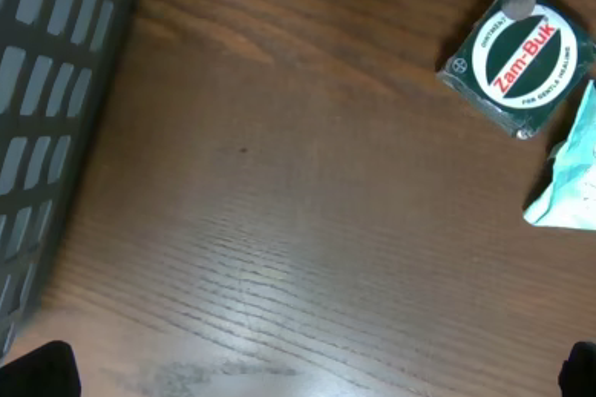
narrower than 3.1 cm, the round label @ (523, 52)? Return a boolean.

False

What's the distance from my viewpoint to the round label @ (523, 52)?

10.5 in

